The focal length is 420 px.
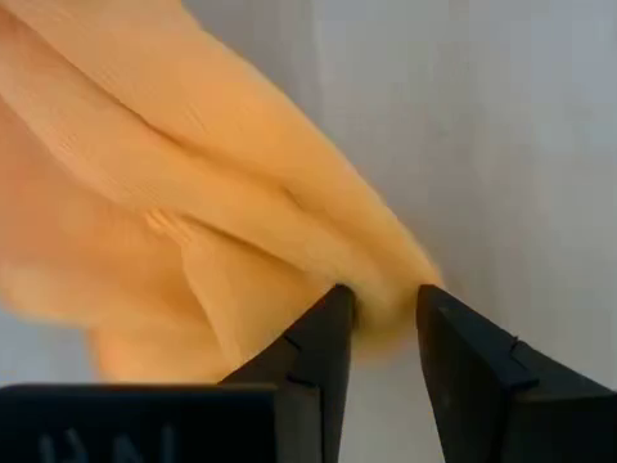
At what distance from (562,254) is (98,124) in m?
0.134

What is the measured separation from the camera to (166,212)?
4.52 inches

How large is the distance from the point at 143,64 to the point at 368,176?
0.226ft

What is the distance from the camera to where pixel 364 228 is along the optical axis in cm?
10.5

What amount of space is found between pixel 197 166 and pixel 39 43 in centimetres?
5.7

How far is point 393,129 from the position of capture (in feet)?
0.411

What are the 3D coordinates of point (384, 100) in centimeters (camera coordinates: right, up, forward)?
(2.4, 4.0, 12.6)

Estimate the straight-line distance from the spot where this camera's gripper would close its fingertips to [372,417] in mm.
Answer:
38

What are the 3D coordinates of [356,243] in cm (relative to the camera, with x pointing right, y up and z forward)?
(1.3, -0.3, 10.6)

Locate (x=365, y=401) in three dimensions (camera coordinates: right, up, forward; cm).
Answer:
(1.7, -5.1, 12.2)

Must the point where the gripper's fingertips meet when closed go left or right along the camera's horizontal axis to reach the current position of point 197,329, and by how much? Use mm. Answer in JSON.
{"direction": "left", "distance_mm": 51}

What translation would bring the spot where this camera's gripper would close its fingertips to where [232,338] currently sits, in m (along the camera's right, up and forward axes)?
(-0.040, -0.008, 0.002)

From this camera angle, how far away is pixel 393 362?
0.396 feet

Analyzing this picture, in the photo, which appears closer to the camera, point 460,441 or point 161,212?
point 460,441

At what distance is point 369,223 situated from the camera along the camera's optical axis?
0.104 m

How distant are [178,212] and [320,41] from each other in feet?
0.227

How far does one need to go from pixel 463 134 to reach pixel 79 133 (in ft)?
0.354

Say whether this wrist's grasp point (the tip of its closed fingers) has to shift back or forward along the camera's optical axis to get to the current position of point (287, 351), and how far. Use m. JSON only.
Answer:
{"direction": "back", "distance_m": 0.039}

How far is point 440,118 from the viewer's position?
0.123 m

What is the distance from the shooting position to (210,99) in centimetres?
11.2

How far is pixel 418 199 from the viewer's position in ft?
0.402

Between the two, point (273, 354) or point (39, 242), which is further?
point (39, 242)

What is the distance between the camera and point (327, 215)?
0.108 m

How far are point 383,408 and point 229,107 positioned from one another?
3.76 inches
